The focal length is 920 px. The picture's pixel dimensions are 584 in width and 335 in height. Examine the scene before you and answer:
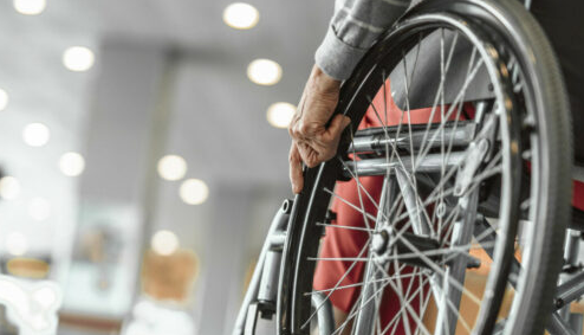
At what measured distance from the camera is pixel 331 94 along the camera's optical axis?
1.14m

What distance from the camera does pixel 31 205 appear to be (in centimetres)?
1598

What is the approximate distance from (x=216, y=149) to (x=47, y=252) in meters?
12.8

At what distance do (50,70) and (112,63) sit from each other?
4.21 feet

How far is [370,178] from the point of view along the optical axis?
127 cm

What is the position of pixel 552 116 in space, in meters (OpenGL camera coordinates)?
(0.22, 0.04, -0.77)

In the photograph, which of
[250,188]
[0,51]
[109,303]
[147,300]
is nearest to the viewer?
[109,303]

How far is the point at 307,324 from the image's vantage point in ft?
3.94

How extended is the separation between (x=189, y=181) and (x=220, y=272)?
143 centimetres

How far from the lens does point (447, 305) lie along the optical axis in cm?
89

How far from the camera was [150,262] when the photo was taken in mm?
16465

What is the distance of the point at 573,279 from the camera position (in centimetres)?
103

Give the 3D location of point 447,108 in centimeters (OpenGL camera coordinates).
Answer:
(18, 7, -105)

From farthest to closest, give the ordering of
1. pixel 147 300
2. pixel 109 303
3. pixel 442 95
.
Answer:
1. pixel 147 300
2. pixel 109 303
3. pixel 442 95

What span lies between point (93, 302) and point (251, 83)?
2195mm

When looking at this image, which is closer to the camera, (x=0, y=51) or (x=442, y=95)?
(x=442, y=95)

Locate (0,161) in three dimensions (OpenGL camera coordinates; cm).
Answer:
(-399, 8, -1268)

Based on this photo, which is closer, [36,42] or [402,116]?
[402,116]

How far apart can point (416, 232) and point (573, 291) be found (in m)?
0.19

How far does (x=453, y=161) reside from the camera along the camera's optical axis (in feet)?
3.18

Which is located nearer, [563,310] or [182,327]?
[563,310]

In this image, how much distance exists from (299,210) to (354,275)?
202mm

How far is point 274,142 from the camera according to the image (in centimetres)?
937
